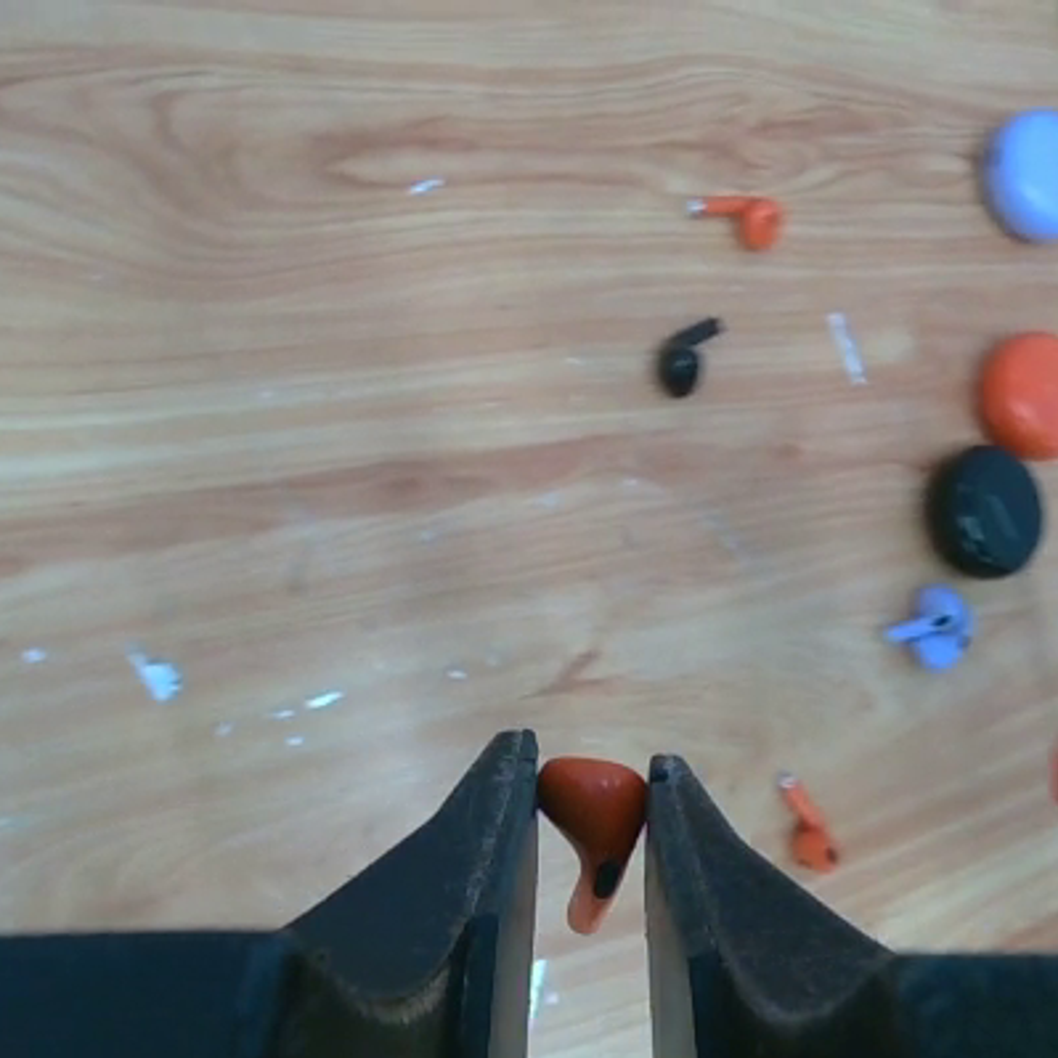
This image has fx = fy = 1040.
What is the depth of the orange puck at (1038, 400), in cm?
39.0
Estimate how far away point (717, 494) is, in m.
0.34
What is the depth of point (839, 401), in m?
0.36
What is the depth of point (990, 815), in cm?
38.2
